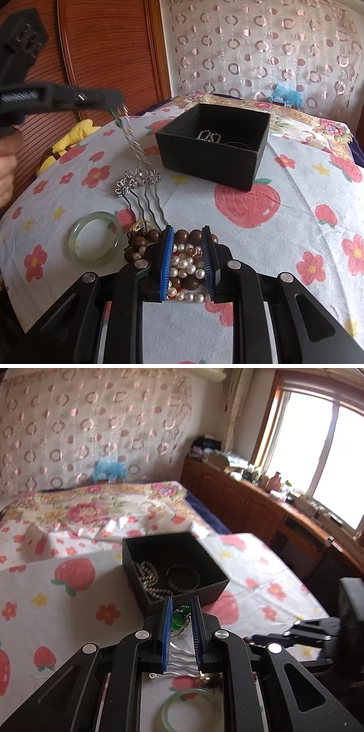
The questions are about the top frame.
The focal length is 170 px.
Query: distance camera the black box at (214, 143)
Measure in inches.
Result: About 6.9 in
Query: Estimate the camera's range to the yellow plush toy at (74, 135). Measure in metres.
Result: About 0.559 m
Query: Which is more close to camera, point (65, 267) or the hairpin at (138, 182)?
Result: Point (65, 267)
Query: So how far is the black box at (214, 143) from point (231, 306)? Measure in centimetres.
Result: About 15.5 cm
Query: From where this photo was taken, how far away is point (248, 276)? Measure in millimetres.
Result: About 66 mm
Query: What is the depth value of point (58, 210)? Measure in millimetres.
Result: About 212 mm
